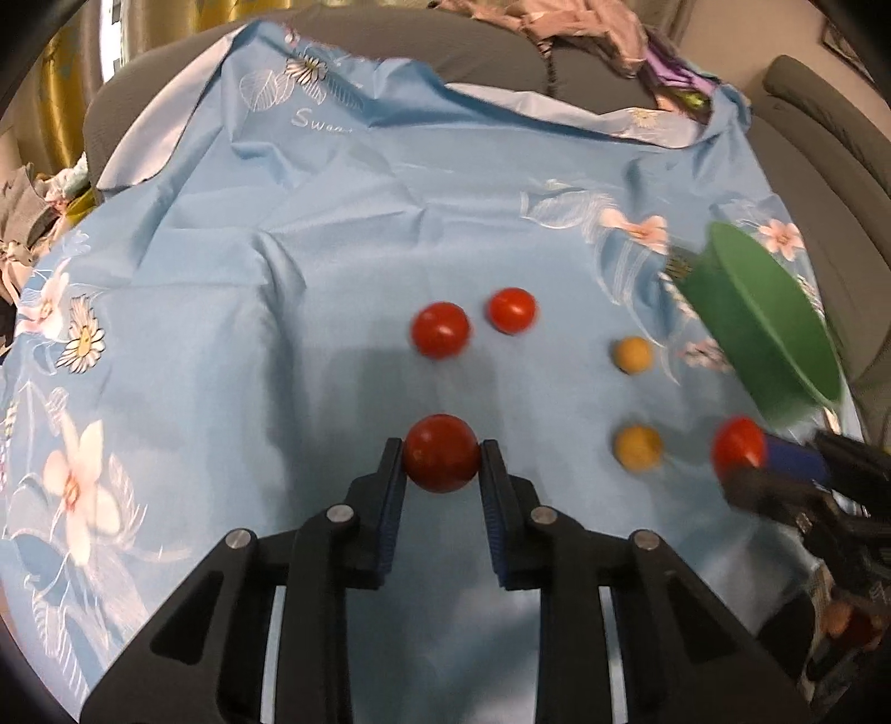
If this image were a map with north pointing up, which of the yellow fruit near column 639, row 443 or the round red tomato near column 512, row 307 would lie further north?
[A] the yellow fruit
[B] the round red tomato
Answer:
B
Treated as a south-up map, would the round red tomato near column 512, row 307 lie to the north of the yellow fruit near column 639, row 443?
[A] no
[B] yes
Answer:
A
If the image were mirrored left to right before planning, on which side, left or right, would the green bowl near column 725, row 300 appear?
[A] right
[B] left
Answer:
B
